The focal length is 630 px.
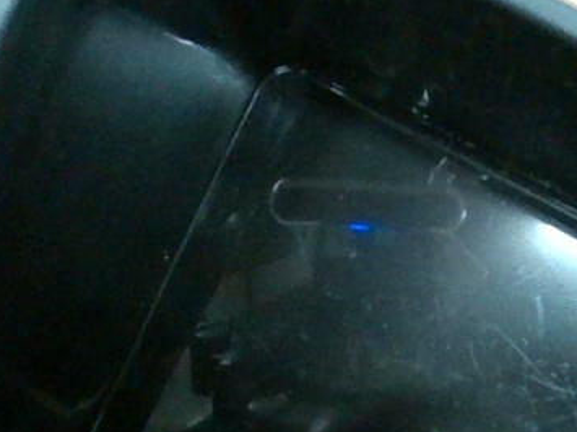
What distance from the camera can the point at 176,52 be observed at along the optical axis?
0.126 m

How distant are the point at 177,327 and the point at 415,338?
0.066m

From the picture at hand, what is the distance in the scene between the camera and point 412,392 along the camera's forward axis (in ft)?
0.556

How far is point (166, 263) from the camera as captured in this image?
176mm

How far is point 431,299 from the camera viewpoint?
0.552 feet

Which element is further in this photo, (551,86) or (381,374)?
(381,374)

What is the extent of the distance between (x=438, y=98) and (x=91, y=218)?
2.87 inches

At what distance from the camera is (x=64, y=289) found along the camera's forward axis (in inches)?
5.02

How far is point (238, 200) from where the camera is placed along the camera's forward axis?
0.176 meters

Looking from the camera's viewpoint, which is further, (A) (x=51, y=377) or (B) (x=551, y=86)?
(A) (x=51, y=377)

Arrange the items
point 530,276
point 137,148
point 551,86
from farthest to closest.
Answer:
point 530,276, point 137,148, point 551,86

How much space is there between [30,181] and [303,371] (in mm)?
99

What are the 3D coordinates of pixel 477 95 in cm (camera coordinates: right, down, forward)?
(3.4, -2.2, 11.4)

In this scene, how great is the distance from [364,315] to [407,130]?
0.169ft

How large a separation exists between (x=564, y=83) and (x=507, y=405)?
109 millimetres

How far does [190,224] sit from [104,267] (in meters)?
0.040

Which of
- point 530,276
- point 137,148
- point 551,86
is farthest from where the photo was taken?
point 530,276

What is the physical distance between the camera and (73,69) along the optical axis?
3.83 inches

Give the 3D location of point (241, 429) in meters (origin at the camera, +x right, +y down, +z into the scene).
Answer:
(-0.013, 0.061, 0.178)

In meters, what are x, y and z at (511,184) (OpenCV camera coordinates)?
(0.059, -0.008, 0.163)

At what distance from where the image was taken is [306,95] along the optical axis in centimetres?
17.2

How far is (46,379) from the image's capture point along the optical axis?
0.139 m

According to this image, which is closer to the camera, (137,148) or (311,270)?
(137,148)
